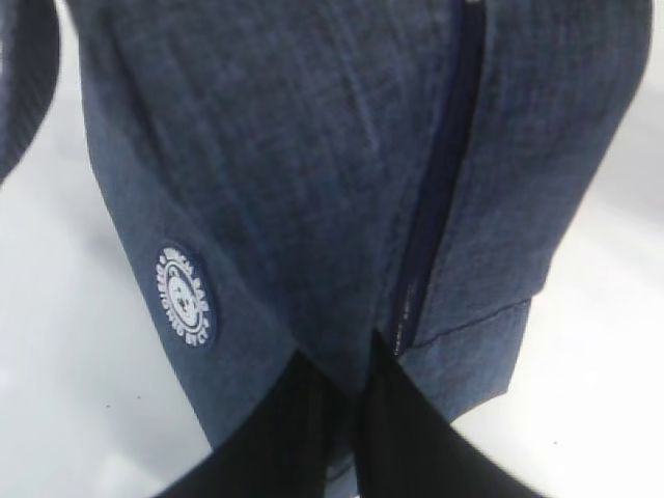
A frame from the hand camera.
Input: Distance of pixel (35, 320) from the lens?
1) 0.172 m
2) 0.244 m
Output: 2) 0.244 m
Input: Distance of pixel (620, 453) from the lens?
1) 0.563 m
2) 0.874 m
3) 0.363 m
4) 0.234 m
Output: 4) 0.234 m
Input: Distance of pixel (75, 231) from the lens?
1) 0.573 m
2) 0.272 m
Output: 2) 0.272 m
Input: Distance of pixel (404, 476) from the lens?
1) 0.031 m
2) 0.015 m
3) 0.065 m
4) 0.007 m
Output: 3) 0.065 m
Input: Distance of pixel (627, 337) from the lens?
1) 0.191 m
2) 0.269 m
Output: 2) 0.269 m
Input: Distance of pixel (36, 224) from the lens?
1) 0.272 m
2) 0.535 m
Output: 1) 0.272 m
